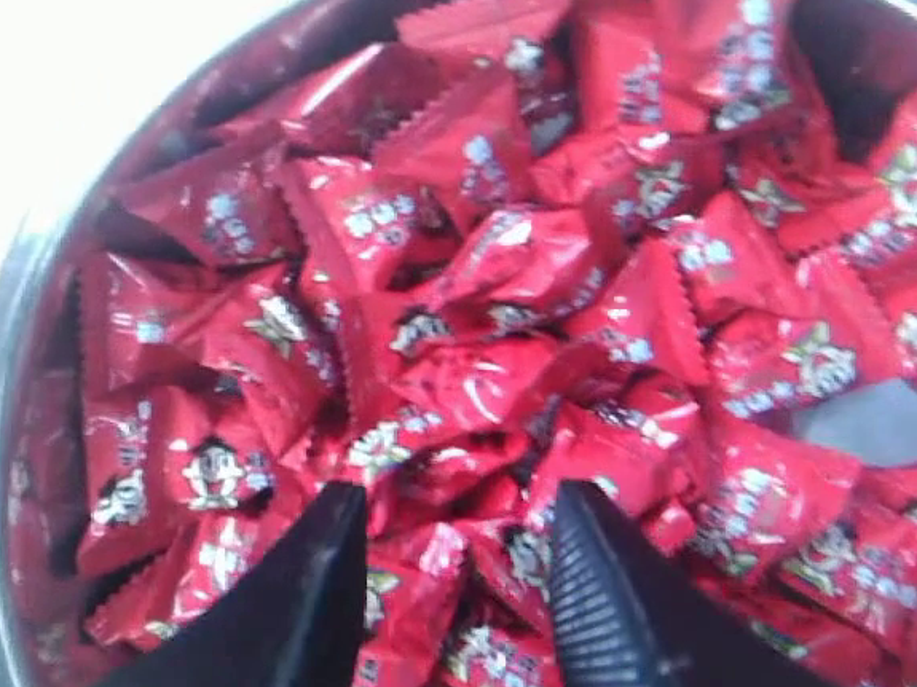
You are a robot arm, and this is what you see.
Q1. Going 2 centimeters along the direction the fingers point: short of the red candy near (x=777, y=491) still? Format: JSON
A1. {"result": true}

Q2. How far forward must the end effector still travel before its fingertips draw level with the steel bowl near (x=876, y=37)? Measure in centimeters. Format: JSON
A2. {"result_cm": 4.0}

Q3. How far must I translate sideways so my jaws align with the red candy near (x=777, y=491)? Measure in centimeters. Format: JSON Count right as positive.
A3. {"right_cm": 6.3}

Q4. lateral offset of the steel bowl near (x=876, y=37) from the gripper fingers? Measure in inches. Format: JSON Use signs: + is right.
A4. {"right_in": 2.8}

